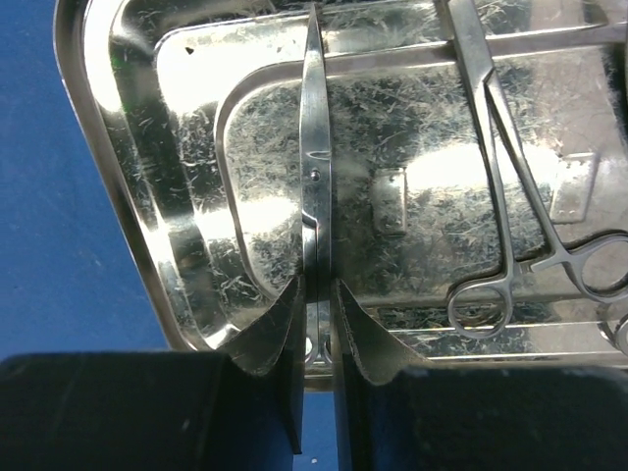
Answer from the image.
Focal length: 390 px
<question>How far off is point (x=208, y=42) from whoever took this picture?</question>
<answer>0.111 m</answer>
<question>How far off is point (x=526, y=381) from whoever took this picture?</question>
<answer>0.032 m</answer>
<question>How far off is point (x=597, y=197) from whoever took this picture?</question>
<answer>0.122 m</answer>
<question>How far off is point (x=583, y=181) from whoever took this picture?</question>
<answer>0.120 m</answer>
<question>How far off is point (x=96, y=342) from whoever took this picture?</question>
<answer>0.176 m</answer>
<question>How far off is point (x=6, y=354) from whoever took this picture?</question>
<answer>0.185 m</answer>
